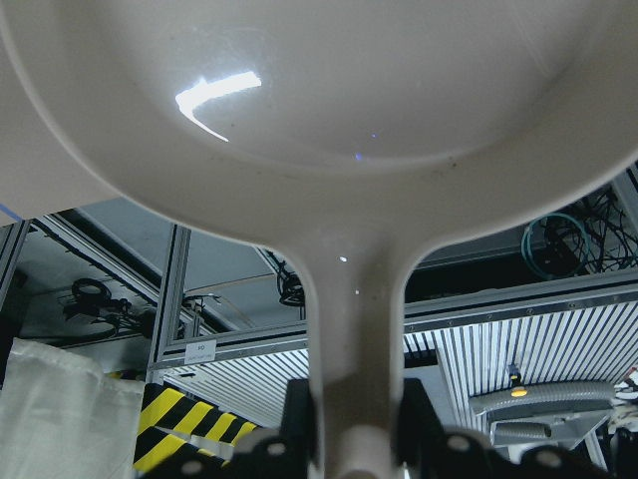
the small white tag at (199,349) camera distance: 1.091m
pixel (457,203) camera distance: 0.162m
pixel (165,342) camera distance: 1.131m
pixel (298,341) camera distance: 1.022m
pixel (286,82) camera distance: 0.190m
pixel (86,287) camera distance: 2.137m
